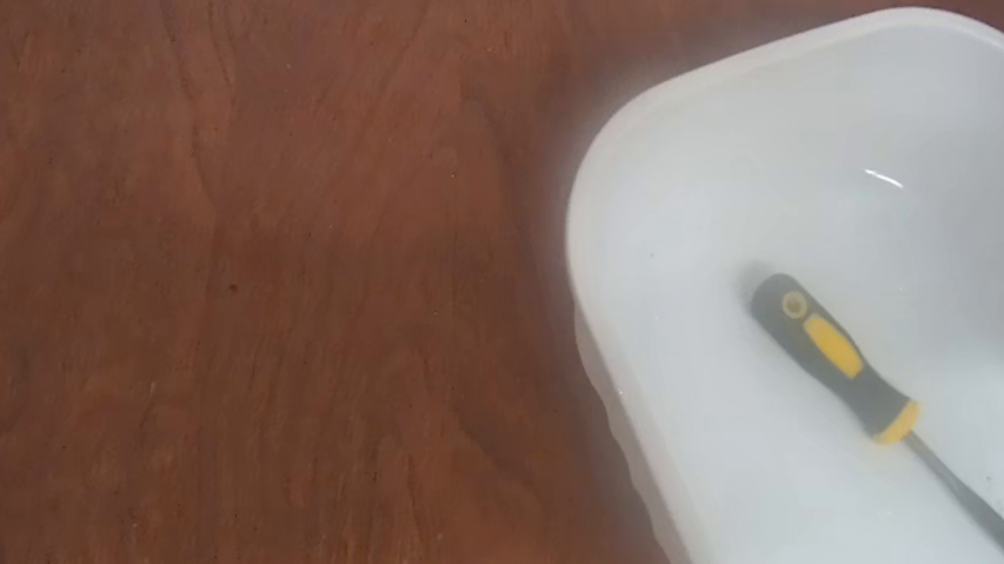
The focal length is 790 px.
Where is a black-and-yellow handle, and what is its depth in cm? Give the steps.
Pixel: (786, 309)
Endpoints: (760, 284), (908, 433)
Apparent size = √((908 − 760)² + (433 − 284)²) = 210 px
Actual size ≈ 6.6 cm
Distance from the camera = focal length × actual size ÷ apparent size = 790 × 6.6 ÷ 210 = 24.8 cm
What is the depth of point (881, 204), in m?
0.286
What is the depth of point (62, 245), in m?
0.239
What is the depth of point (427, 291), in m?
0.253
